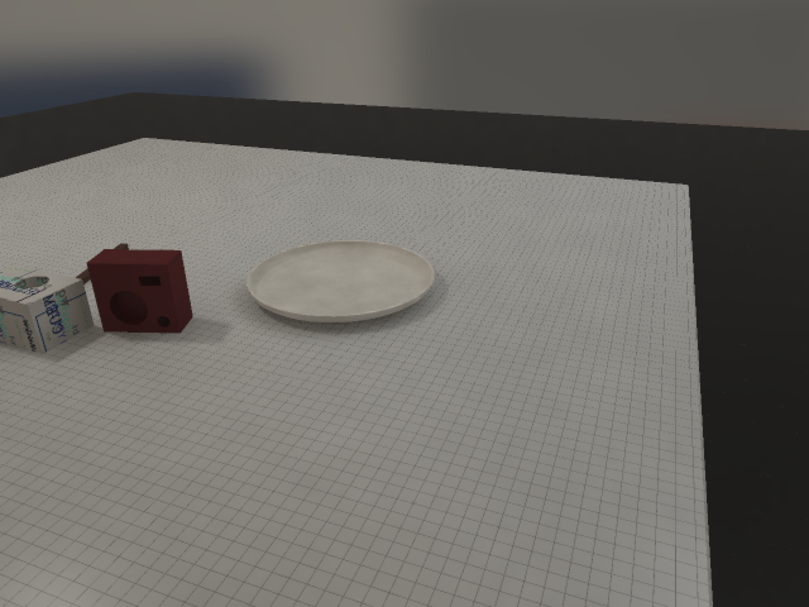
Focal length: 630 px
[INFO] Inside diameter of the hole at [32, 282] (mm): 26
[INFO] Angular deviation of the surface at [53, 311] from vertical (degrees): 0
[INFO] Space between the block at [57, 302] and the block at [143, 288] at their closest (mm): 14
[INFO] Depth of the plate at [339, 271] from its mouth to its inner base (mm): 11
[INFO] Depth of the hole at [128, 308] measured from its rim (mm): 13
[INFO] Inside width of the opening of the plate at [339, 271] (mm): 175
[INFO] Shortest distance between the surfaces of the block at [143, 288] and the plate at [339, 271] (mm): 52
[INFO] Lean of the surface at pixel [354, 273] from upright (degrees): 90
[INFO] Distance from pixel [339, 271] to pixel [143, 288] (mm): 195
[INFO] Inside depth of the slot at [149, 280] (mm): 13
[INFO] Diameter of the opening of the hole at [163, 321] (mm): 11
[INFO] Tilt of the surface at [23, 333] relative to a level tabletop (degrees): 90
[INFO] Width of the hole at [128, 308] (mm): 32
